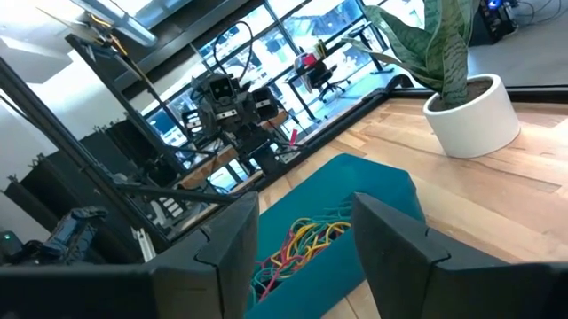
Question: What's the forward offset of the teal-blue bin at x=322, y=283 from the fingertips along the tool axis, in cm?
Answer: About 13.8 cm along the axis.

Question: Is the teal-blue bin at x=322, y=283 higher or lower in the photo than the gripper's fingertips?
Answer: The teal-blue bin at x=322, y=283 is lower in the photo.

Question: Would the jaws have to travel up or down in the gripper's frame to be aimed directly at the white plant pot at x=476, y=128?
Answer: Shift down.

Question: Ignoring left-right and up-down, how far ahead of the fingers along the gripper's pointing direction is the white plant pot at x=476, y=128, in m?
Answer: 0.250 m or so.

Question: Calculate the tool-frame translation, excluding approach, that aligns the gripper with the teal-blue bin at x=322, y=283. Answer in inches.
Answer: The gripper should go 1.2 in right and 6.6 in down.

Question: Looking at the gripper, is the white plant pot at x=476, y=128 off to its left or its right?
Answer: Hmm, right.

